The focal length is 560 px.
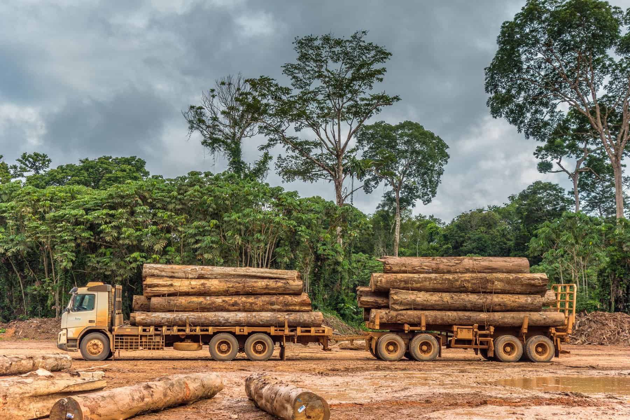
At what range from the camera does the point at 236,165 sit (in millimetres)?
35094

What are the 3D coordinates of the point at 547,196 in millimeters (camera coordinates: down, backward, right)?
(-1185, -49406, 20426)

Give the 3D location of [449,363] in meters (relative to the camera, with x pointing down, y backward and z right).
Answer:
(4.86, -17.80, 4.25)

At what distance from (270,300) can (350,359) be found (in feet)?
11.1

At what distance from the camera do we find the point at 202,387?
9891 millimetres

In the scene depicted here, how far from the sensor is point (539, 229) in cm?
3378

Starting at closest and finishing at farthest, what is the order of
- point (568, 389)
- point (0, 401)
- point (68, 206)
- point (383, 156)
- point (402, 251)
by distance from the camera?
1. point (0, 401)
2. point (568, 389)
3. point (68, 206)
4. point (383, 156)
5. point (402, 251)

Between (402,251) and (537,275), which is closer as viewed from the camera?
(537,275)

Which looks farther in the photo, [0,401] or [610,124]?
[610,124]

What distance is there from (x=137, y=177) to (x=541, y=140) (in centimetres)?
2928

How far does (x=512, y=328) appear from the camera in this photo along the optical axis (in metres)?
18.7

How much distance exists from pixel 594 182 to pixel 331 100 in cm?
2916

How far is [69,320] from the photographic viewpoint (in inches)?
700

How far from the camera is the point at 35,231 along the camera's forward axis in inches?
1091

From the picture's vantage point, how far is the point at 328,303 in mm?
31016

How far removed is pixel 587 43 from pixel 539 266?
14.2m

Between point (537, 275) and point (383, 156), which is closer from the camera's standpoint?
point (537, 275)

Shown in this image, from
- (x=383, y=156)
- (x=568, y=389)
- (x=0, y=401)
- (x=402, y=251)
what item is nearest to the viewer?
(x=0, y=401)

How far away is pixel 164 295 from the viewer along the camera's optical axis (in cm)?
1873

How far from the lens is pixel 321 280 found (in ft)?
101

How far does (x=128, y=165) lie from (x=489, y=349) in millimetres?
32387

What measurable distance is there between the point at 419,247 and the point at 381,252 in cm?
728

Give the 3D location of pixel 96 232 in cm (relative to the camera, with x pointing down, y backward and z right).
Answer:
(114, -2845, -1105)
